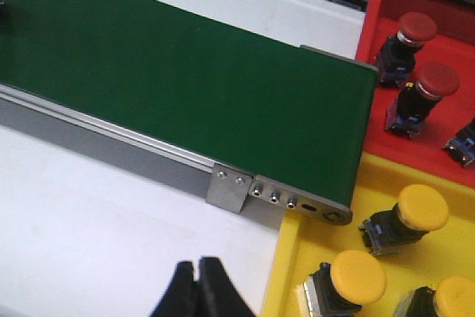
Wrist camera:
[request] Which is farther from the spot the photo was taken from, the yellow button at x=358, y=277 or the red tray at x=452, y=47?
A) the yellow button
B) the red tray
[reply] B
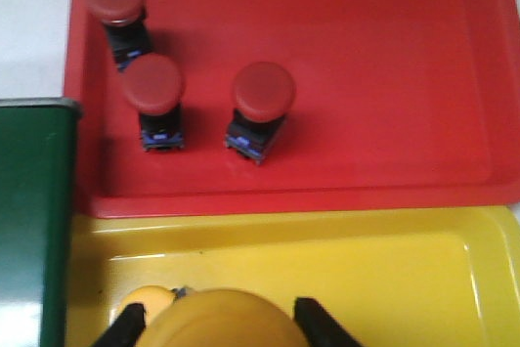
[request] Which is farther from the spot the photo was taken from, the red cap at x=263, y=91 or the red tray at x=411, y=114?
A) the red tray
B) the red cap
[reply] A
